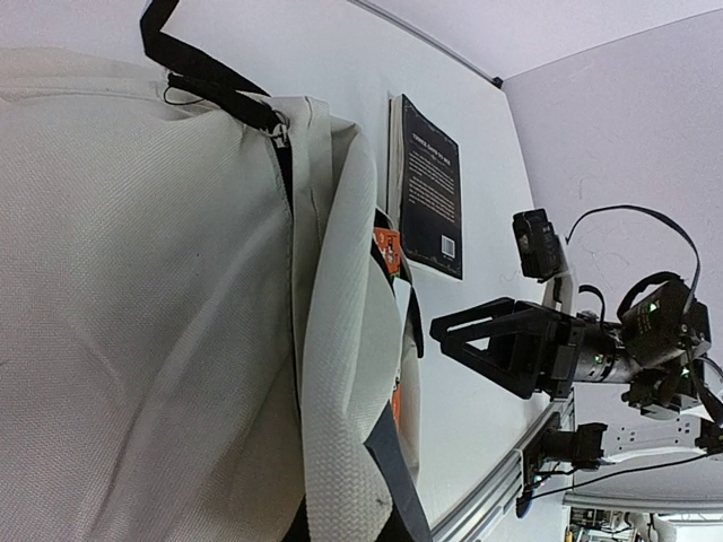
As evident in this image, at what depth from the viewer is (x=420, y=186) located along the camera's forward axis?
1.482ft

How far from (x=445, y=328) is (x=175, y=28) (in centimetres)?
34.9

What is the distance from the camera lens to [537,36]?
2.034 feet

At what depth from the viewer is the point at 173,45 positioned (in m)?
0.259

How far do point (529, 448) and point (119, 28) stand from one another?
0.815 metres

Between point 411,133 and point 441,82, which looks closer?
point 411,133

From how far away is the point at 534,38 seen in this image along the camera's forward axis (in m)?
0.630

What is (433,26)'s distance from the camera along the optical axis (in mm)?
585

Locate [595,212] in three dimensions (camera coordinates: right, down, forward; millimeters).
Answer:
(521, -109, 705)

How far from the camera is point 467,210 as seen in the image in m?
0.548

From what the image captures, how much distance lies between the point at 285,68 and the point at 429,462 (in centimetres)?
46.9

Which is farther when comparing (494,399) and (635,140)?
(635,140)

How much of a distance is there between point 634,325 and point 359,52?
0.424m

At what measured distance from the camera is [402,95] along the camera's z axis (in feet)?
1.475

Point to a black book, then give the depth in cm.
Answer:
(433,185), 47.4 cm

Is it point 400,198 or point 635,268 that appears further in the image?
point 635,268

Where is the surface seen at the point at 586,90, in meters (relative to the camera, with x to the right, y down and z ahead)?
(0.516, -0.380, 0.678)

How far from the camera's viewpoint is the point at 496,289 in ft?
1.902
